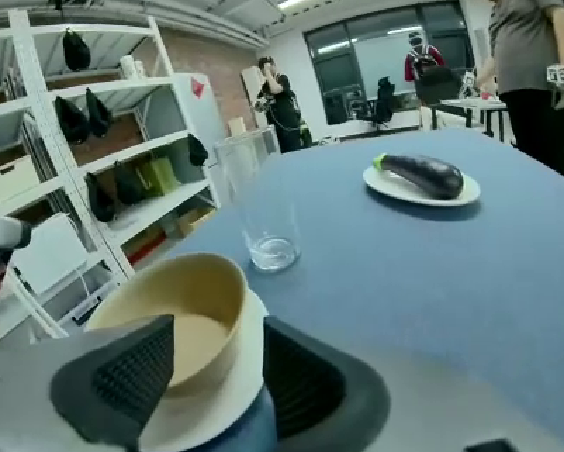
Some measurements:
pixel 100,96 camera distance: 0.80 m
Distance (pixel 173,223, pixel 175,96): 1.17 m
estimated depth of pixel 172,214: 1.87 m
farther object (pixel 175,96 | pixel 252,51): pixel 252,51
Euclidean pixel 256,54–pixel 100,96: 4.54 m
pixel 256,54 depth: 4.00 m
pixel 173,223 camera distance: 1.87 m
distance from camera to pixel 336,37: 3.65 m
